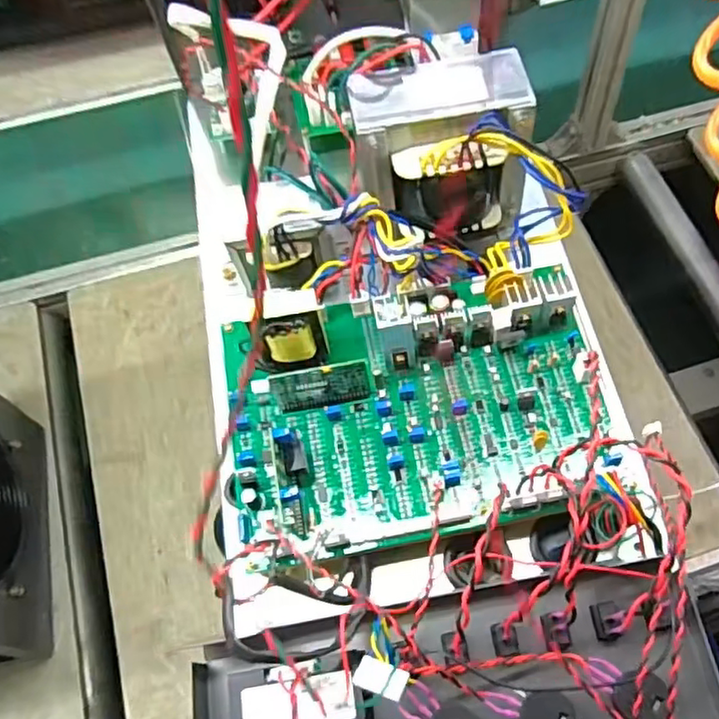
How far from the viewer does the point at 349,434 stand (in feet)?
1.275

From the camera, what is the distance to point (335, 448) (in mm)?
384

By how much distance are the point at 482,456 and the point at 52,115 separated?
3.028 ft

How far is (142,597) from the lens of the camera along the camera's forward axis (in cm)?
66.4

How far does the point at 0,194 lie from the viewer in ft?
3.230

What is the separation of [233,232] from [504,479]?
293 millimetres

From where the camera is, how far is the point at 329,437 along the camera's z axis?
0.389 meters

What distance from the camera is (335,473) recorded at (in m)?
0.375

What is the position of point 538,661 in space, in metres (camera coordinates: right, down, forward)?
(0.096, 0.162, 0.293)

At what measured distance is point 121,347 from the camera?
33.43 inches

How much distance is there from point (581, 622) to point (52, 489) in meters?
0.670

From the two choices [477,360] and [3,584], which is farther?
[3,584]

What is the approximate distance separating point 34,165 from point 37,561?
0.594 m

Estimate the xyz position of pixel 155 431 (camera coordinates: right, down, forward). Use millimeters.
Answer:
(-249, 99, 794)

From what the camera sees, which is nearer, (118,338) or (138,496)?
(138,496)

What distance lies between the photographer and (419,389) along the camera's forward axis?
1.302ft

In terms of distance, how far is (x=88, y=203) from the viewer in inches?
41.94

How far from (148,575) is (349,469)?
0.420m

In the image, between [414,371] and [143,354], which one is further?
[143,354]

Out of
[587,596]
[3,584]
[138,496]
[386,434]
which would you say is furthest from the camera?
[138,496]

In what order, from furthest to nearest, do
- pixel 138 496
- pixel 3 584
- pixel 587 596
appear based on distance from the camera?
1. pixel 138 496
2. pixel 3 584
3. pixel 587 596

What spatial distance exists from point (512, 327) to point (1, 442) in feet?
1.906

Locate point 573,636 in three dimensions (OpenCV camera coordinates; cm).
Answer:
(12.1, 15.7, 30.9)
